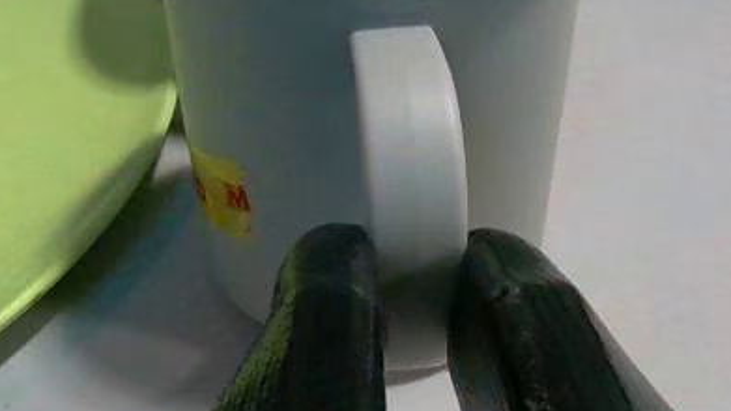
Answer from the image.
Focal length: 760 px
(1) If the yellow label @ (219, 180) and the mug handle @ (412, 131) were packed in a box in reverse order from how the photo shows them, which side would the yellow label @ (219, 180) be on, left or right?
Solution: right
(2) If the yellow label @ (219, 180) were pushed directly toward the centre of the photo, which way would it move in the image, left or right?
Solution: right
